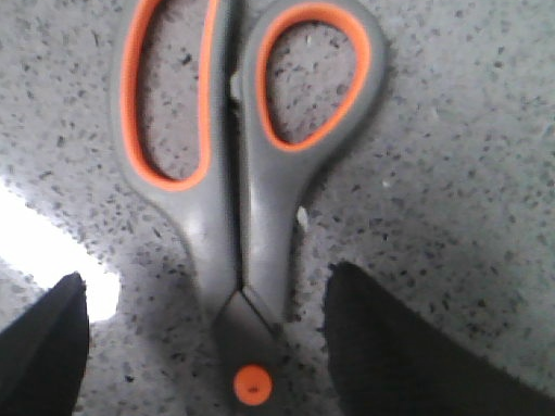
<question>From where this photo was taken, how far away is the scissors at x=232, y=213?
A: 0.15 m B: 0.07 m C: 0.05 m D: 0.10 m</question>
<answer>A</answer>
